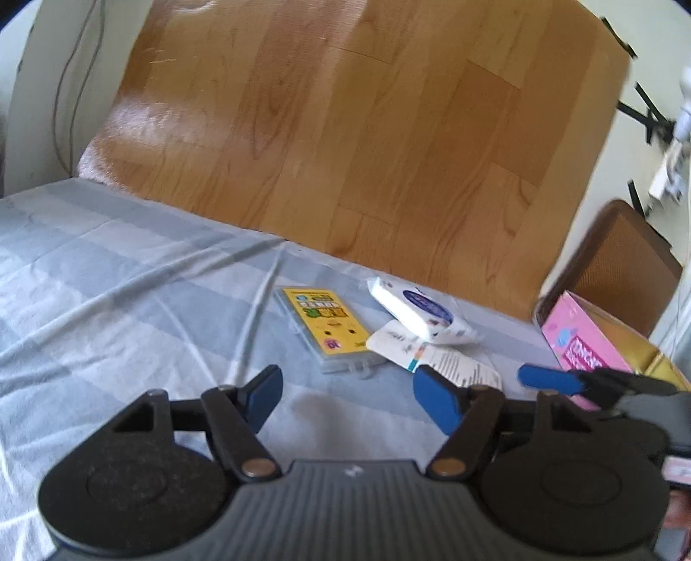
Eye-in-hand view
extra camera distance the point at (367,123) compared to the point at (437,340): 12 cm
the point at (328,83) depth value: 34 cm
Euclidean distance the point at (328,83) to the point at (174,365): 37 cm
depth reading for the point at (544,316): 46 cm
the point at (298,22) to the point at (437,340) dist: 42 cm
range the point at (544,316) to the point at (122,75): 79 cm
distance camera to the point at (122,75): 32 cm
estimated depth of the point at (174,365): 15 cm
